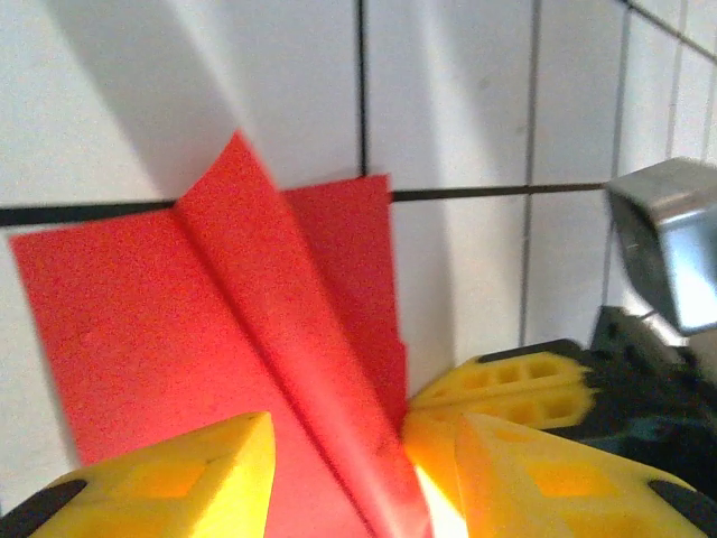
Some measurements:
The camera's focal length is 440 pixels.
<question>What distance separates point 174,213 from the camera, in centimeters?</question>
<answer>~10.1 cm</answer>
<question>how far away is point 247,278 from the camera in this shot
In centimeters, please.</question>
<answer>~11.1 cm</answer>
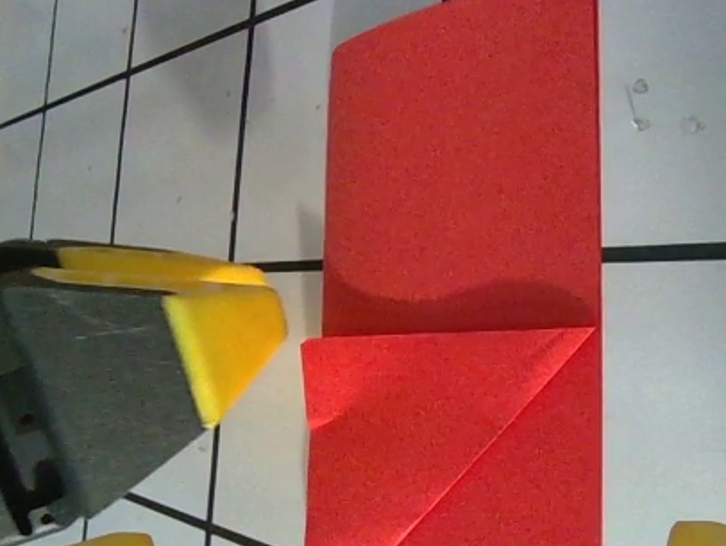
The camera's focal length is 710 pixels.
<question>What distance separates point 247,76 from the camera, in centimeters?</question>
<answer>~28.7 cm</answer>
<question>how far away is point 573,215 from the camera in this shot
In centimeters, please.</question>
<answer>~18.0 cm</answer>
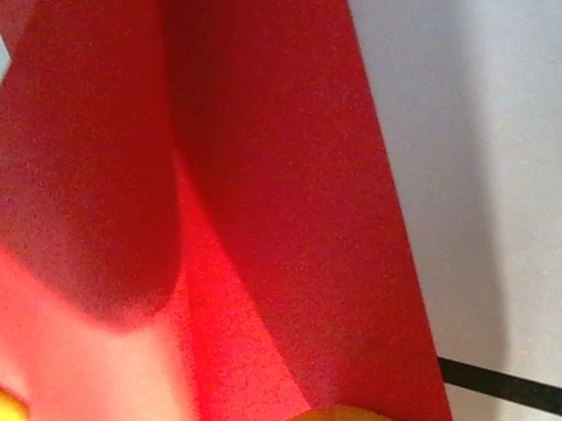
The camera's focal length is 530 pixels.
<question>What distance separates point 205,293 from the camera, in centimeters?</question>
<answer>~10.6 cm</answer>
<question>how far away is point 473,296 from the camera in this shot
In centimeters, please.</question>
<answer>~6.5 cm</answer>
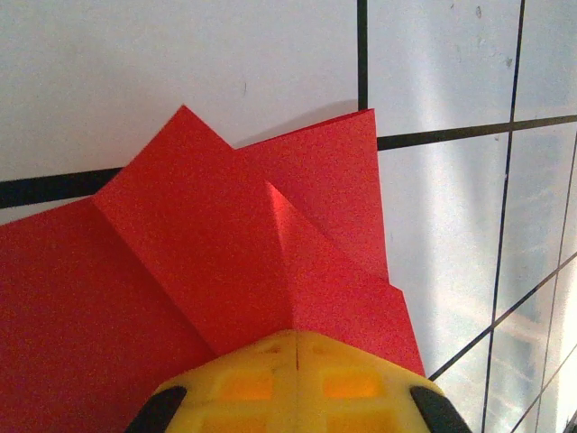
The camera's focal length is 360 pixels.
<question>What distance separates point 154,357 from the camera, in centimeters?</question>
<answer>~7.2 cm</answer>
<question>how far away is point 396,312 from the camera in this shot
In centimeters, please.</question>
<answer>~11.5 cm</answer>
